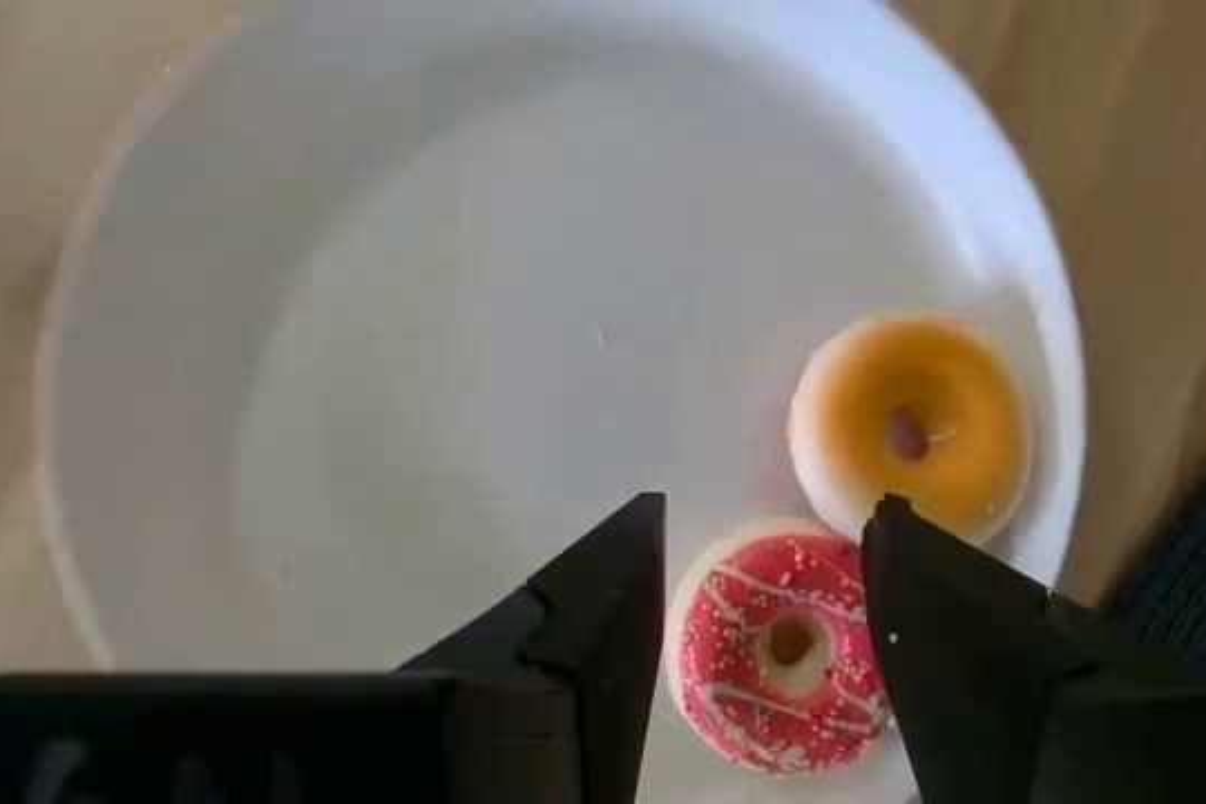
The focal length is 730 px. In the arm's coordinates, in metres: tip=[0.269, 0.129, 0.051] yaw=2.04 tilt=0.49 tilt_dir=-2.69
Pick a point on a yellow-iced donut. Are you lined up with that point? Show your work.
Yellow-iced donut: pixel (912, 427)
Where the gripper would land: (758, 528)
Gap right in the image ~ 0.032 m
Gap up in the image ~ 0.021 m
Image right, in the arm's axes = (cos(yaw), sin(yaw)) = (cos(2.04), sin(2.04)) = (-0.452, 0.892)
Image up, in the arm's axes = (-sin(yaw), cos(yaw)) = (-0.892, -0.452)
Move = gap right * image right + gap up * image up = 0.032 * (-0.452, 0.892) + 0.021 * (-0.892, -0.452) = (-0.033, 0.019) m
New position = tip + move = (0.269, 0.129) + (-0.033, 0.019) = (0.236, 0.148) m
Length of the move = sqrt((-0.033)**2 + 0.019**2) = 0.038 m
Lined up (within 0.02 m)? 0.038 >= 0.02, so no
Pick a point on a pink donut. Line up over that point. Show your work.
Pink donut: pixel (773, 673)
Where the gripper would land: (758, 528)
Gap right in the image ~ 0.002 m
Gap up in the image ~ -0.029 m
Image right, in the arm's axes = (cos(yaw), sin(yaw)) = (cos(2.04), sin(2.04)) = (-0.452, 0.892)
Image up, in the arm's axes = (-sin(yaw), cos(yaw)) = (-0.892, -0.452)
Move = gap right * image right + gap up * image up = 0.002 * (-0.452, 0.892) + (-0.029) * (-0.892, -0.452) = (0.025, 0.015) m
New position = tip + move = (0.269, 0.129) + (0.025, 0.015) = (0.294, 0.144) m
Length of the move = sqrt(0.025**2 + 0.015**2) = 0.029 m
Lined up before moving (within 0.02 m)? 0.029 >= 0.02, so no
